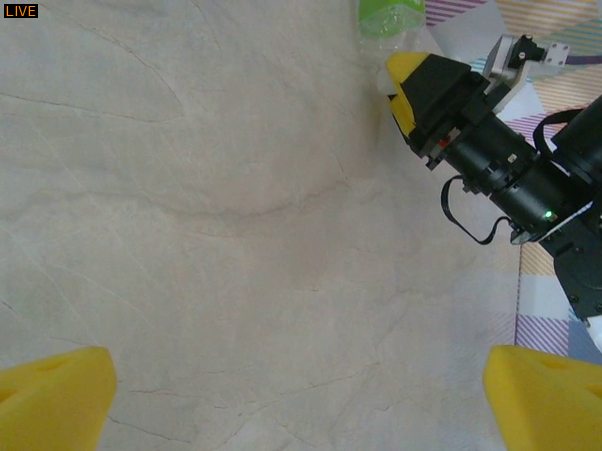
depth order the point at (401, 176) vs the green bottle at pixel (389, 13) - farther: the point at (401, 176)
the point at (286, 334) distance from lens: 288 millimetres
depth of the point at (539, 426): 75 millimetres
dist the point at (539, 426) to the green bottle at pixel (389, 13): 360 millimetres
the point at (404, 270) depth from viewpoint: 419 millimetres
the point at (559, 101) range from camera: 576 millimetres
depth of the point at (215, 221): 246 millimetres
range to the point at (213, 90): 247 millimetres
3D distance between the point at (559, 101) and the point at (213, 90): 584 millimetres
